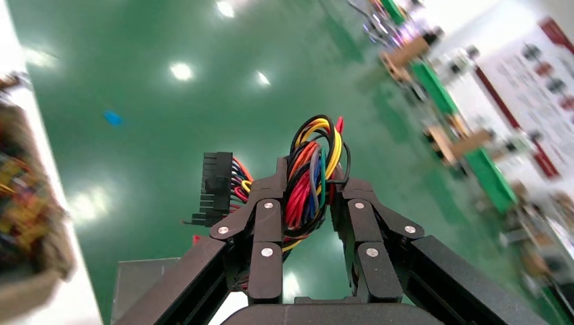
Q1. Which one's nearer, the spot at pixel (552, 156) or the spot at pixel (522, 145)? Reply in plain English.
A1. Should be the spot at pixel (522, 145).

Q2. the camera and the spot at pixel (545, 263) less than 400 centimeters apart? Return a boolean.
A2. false

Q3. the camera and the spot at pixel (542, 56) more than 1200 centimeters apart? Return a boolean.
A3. false

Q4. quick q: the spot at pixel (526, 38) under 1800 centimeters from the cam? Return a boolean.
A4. true

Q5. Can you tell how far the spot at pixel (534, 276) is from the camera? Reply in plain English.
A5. 737 centimeters, roughly.

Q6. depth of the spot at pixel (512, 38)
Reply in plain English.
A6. Looks like 900 centimeters.

